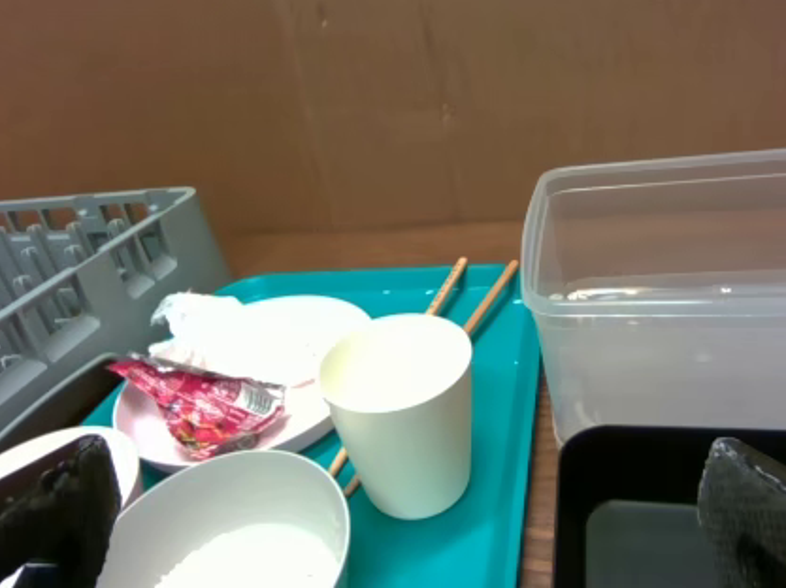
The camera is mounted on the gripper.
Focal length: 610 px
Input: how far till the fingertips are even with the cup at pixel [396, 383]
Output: around 0.204 metres
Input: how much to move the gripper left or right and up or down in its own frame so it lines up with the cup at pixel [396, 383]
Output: left: 0.006 metres, then down: 0.138 metres
